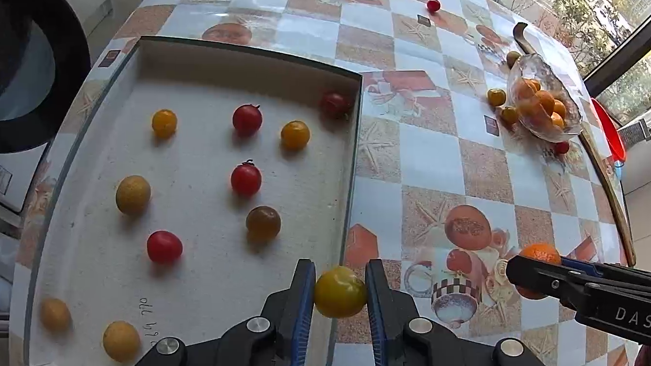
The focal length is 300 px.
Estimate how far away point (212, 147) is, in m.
0.21
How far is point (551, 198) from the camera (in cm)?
29.5
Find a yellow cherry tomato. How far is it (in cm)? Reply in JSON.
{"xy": [340, 292], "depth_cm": 11.4}
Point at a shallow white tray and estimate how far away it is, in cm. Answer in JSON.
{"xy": [94, 161], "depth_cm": 18.3}
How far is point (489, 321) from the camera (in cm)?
22.1
